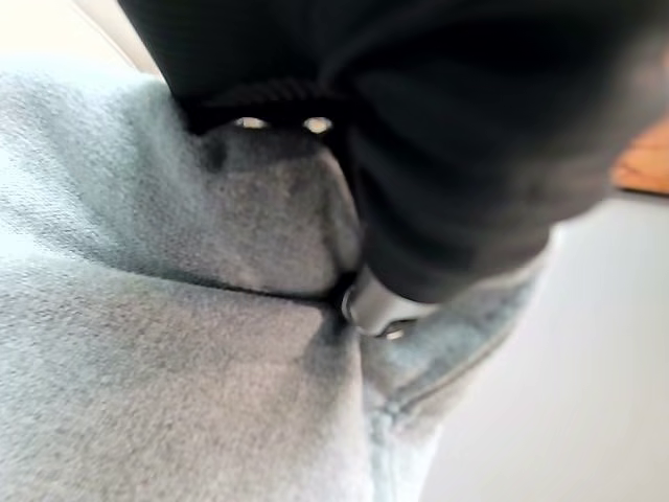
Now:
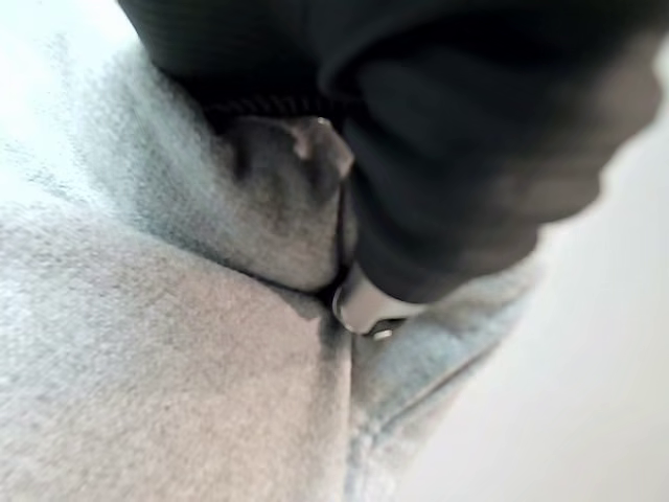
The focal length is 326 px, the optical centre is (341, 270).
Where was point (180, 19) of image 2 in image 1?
on the gripper
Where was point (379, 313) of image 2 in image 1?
moved
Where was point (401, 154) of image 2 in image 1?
on the gripper
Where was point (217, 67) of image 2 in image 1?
on the gripper
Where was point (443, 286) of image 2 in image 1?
on the gripper
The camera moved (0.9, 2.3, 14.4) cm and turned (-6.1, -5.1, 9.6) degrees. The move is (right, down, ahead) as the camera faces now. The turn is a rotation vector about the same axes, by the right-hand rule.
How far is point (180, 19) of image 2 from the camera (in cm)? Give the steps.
Same point in image 1: it moves with the camera, so can't triangulate
Depth ≈ 6.5 cm
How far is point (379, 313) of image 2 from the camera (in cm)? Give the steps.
Same point in image 1: it moved, so can't triangulate
Depth ≈ 9.8 cm
